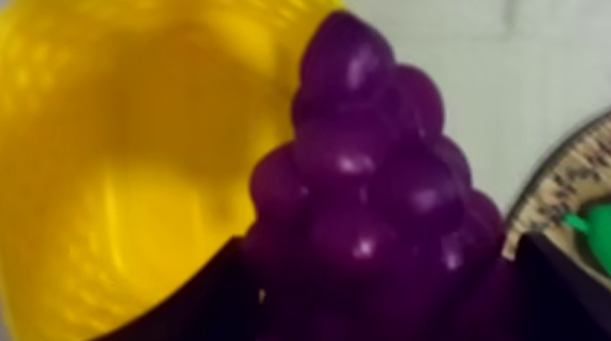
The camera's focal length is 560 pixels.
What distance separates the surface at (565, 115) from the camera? ~35.5cm
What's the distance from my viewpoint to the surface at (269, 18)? ~33.0cm
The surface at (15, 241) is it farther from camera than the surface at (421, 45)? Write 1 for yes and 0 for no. 0
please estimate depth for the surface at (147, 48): ~35.2cm
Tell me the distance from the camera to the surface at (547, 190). ~35.2cm
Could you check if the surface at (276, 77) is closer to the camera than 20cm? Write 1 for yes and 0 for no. 0
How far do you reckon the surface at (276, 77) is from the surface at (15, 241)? ~18.9cm
